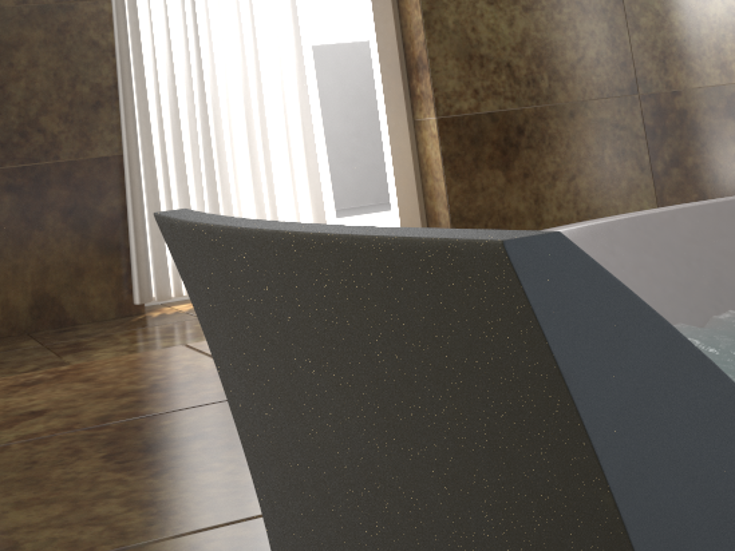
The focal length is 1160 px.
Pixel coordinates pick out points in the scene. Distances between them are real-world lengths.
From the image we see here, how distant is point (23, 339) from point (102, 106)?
1.72 feet

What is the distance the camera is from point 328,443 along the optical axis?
1.49 feet

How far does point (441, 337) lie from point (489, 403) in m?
0.02

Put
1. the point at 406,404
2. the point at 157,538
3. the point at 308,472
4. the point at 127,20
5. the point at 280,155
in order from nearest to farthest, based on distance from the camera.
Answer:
the point at 406,404 → the point at 308,472 → the point at 157,538 → the point at 127,20 → the point at 280,155

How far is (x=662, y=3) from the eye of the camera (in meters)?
3.27

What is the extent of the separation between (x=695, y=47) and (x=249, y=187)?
141 centimetres

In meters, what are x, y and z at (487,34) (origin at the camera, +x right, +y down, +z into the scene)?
(0.32, -0.62, 3.03)

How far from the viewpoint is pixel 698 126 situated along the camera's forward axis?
10.9ft

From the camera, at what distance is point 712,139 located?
132 inches

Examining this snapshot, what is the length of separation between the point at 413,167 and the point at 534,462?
275 cm

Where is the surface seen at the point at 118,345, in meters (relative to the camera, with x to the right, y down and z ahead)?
(-0.47, 0.13, 2.30)

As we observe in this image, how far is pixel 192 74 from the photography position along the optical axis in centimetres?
265

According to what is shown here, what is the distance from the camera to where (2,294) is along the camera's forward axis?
254 centimetres

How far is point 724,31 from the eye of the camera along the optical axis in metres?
3.37

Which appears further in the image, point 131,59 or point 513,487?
point 131,59

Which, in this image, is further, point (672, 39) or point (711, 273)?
point (672, 39)

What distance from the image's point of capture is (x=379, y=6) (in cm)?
300

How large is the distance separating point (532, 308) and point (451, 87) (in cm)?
274

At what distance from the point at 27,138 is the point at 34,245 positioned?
9.1 inches

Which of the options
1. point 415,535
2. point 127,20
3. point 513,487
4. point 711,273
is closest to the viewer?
point 513,487

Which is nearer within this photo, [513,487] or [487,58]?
[513,487]

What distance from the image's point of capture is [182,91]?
8.65 ft

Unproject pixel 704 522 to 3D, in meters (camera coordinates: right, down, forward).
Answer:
(0.08, 0.06, 0.33)
